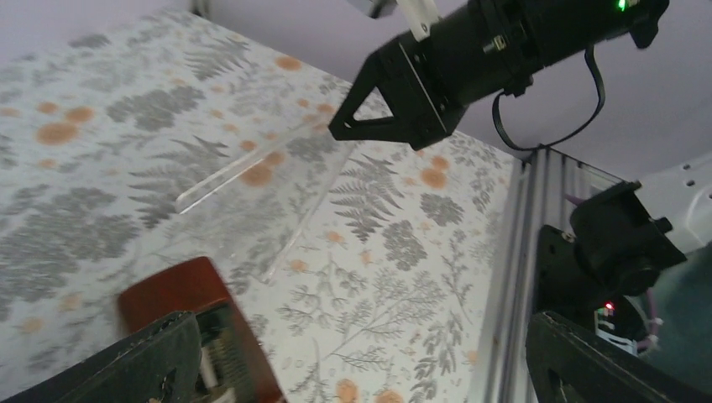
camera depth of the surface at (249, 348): 0.18 meters.
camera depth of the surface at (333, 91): 0.63 meters.
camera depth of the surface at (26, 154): 0.40 meters.
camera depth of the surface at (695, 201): 0.30 meters.
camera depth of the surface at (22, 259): 0.33 meters.
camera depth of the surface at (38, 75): 0.49 meters.
